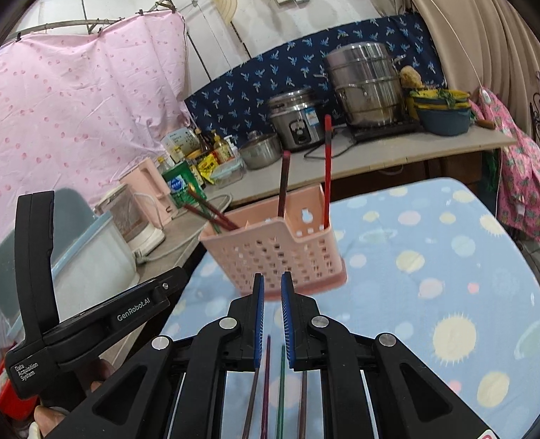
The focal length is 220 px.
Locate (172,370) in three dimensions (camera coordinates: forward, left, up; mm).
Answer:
(57, 34, -52)

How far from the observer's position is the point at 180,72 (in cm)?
101.5

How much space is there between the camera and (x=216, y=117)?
117.6 cm

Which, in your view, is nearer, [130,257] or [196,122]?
[130,257]

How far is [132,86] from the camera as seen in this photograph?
78.8cm

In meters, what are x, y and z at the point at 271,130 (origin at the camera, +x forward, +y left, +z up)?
(1.176, -0.007, 0.507)

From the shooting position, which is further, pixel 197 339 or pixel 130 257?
pixel 130 257

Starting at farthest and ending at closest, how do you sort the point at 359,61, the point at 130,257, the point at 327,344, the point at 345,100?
the point at 345,100, the point at 359,61, the point at 130,257, the point at 327,344

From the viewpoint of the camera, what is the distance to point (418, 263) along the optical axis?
0.897 ft

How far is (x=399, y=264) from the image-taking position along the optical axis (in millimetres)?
292

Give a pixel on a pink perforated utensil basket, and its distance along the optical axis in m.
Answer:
[280,250], 0.288 m

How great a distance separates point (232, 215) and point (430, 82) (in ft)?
3.58

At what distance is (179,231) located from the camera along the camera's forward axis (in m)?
0.62

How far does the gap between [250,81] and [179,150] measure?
1.716ft

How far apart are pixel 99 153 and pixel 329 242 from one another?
85.9 centimetres

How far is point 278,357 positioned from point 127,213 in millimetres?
617

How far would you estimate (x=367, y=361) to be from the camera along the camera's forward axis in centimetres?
6.0

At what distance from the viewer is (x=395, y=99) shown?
609 mm
